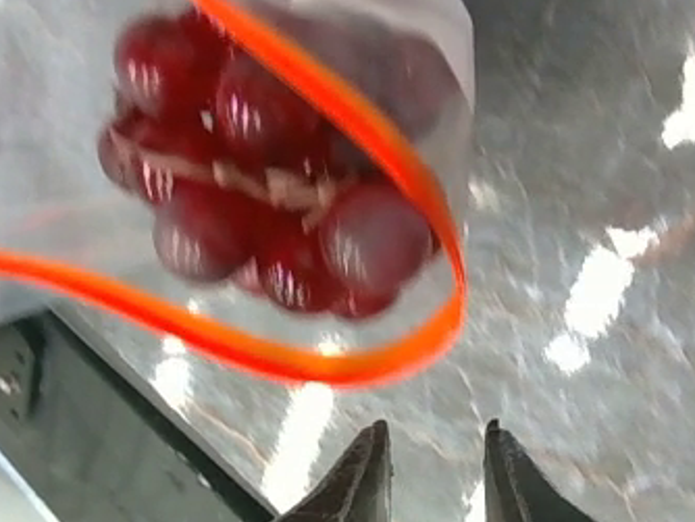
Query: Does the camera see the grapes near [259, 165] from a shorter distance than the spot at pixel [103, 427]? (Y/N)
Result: Y
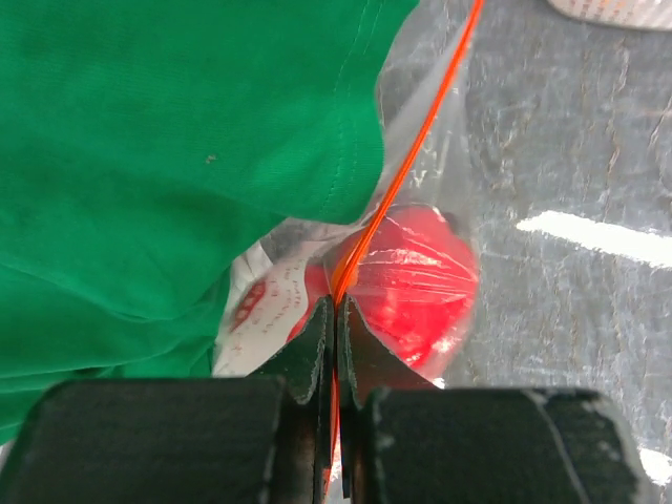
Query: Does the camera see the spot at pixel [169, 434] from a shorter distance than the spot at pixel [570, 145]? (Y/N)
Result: Y
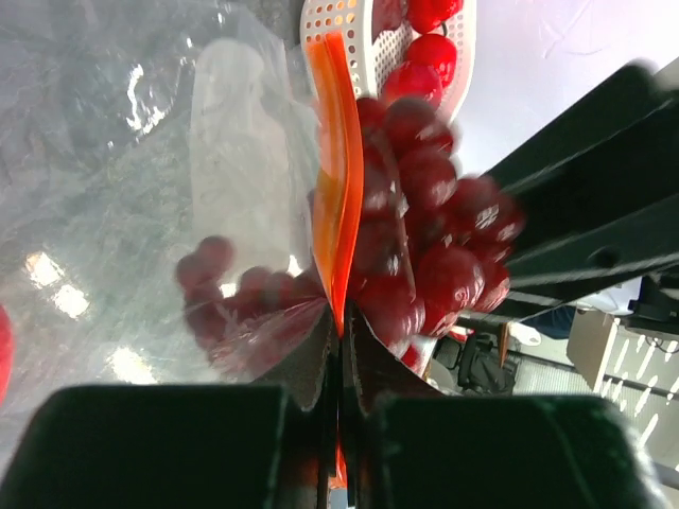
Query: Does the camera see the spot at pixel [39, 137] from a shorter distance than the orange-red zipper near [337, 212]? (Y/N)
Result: N
